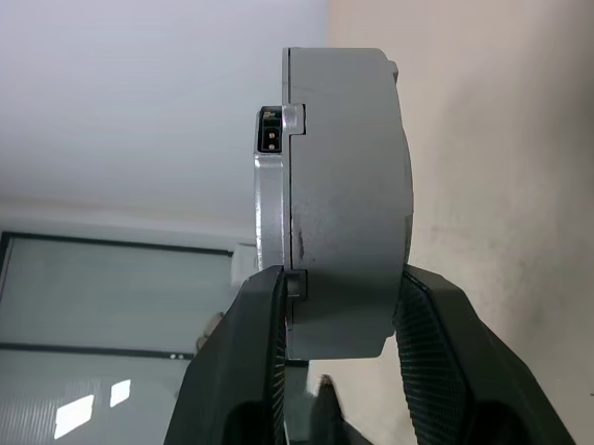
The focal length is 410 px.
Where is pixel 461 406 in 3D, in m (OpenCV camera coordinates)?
(0.025, 0.028, 0.062)

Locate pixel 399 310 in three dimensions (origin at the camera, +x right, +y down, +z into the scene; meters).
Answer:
(0.023, 0.020, 0.093)

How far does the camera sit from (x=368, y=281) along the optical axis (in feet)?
0.297

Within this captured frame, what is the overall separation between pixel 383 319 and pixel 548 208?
11.7cm

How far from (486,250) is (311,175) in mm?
157

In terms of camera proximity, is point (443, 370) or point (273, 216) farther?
point (273, 216)

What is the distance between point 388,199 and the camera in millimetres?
90

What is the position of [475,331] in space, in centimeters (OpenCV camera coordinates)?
(3.0, 1.8, 7.0)

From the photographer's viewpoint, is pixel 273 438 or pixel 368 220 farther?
pixel 368 220

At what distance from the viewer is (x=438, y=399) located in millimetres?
70

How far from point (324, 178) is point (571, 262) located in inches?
4.85

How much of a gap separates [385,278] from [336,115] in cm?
3.9

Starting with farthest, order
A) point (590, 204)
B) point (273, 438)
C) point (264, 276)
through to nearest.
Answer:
1. point (590, 204)
2. point (264, 276)
3. point (273, 438)

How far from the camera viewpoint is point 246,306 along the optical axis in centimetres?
7.5

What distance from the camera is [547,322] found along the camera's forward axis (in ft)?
0.552

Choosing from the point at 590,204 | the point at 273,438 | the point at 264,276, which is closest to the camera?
the point at 273,438

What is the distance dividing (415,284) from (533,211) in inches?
4.92

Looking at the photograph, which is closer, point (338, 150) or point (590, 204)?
point (338, 150)

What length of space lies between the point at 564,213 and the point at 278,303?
0.140 meters

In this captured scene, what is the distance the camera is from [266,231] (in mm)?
98

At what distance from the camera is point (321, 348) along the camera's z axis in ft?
0.334

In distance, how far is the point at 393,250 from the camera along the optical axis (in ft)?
0.294

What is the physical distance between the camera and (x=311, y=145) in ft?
0.303
